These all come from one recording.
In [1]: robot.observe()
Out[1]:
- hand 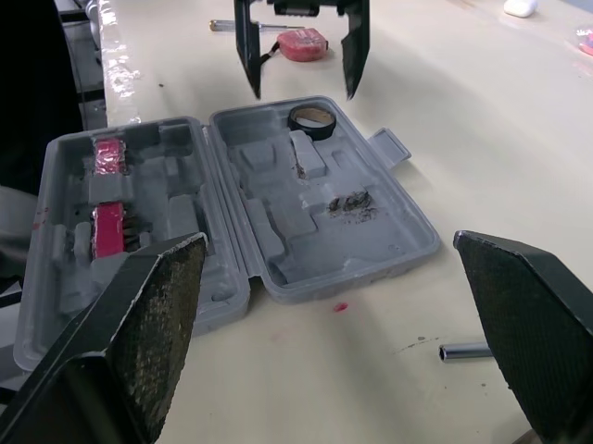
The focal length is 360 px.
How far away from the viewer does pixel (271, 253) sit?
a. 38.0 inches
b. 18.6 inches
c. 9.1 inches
c
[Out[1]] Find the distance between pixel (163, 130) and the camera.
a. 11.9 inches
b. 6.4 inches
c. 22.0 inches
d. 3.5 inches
a
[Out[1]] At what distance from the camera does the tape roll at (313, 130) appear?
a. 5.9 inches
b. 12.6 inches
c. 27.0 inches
b
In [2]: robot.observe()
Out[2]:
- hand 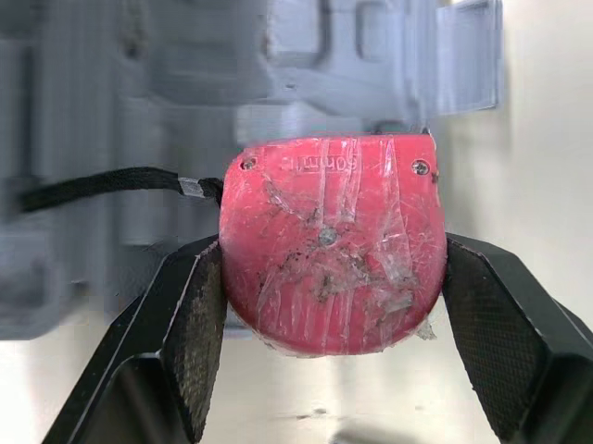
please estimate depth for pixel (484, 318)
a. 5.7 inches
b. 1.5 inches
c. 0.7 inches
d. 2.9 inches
d
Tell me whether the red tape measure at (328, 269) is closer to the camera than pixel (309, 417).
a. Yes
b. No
a
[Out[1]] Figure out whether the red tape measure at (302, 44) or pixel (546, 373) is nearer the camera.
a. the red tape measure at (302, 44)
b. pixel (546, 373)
b
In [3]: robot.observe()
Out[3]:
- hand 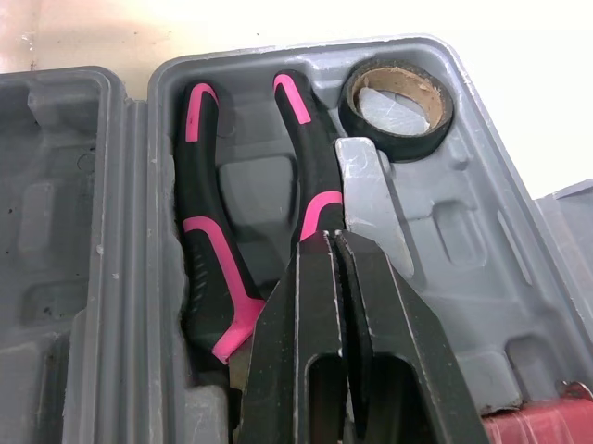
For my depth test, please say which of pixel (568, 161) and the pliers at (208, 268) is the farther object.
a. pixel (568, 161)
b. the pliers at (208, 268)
a
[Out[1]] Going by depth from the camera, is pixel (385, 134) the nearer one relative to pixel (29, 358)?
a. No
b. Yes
a
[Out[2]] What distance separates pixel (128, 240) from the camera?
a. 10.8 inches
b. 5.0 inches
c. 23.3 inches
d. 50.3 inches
b
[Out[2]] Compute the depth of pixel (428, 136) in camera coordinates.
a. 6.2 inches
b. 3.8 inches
b
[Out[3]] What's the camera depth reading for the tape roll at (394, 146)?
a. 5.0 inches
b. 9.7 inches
a
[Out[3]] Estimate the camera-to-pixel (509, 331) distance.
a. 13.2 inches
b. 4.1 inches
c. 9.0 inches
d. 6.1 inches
b
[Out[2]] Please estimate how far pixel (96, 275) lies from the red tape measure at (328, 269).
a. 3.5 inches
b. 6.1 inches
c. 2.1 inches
a
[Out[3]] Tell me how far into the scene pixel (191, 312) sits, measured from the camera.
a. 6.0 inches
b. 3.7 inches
b
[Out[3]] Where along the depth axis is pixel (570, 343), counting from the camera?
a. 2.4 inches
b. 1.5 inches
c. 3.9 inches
c
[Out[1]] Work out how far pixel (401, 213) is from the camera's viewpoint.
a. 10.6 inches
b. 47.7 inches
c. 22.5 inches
a
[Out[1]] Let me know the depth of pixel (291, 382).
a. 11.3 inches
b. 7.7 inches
b
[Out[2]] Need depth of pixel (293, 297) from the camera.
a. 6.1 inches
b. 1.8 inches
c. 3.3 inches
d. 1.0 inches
c
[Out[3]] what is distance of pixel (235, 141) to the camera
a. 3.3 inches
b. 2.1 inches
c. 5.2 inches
c
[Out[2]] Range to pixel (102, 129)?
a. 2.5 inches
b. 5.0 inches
b
